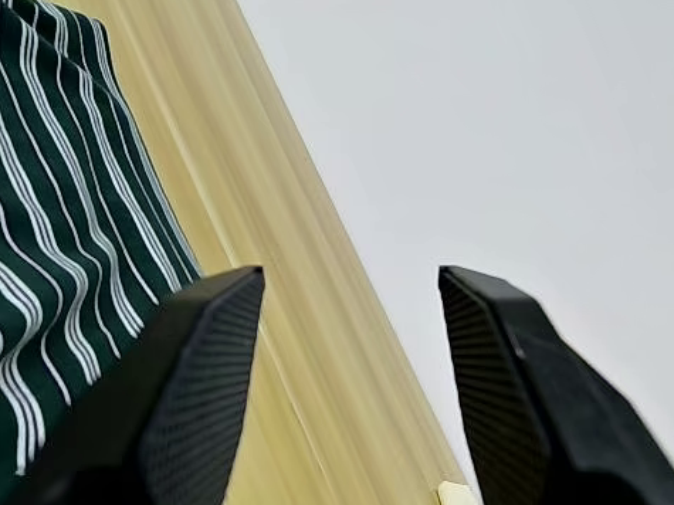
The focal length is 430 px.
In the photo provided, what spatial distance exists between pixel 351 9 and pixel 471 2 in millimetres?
172

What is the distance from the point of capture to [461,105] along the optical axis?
2.049 feet

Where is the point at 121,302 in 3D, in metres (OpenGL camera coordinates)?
(-0.115, -0.027, -0.225)

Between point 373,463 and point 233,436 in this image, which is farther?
point 373,463

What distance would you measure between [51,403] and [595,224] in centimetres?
64.2

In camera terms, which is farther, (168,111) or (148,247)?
(168,111)

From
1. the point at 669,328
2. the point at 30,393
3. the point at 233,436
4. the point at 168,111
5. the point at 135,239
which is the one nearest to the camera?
the point at 233,436

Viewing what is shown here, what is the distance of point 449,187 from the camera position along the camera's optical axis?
635mm

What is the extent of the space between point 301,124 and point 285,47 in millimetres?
122

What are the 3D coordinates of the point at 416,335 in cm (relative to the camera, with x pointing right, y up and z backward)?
(11.9, -12.5, -66.1)

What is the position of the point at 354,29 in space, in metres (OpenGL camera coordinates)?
(0.025, 0.337, -0.646)

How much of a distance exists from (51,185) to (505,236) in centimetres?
56.4

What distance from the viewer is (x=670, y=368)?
0.59 m

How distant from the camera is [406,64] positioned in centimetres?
63.5

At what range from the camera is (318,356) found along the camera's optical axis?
435mm

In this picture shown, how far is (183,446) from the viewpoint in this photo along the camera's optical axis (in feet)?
0.22

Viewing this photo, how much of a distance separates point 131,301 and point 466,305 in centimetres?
20.7

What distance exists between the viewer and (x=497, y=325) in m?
0.07

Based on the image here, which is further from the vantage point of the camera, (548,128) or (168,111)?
(548,128)

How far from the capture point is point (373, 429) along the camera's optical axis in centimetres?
47.3

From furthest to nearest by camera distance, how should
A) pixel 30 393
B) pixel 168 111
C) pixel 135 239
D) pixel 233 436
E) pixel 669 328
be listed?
pixel 669 328 > pixel 168 111 > pixel 135 239 > pixel 30 393 > pixel 233 436

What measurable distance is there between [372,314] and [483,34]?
427mm

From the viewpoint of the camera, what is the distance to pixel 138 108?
0.33 metres
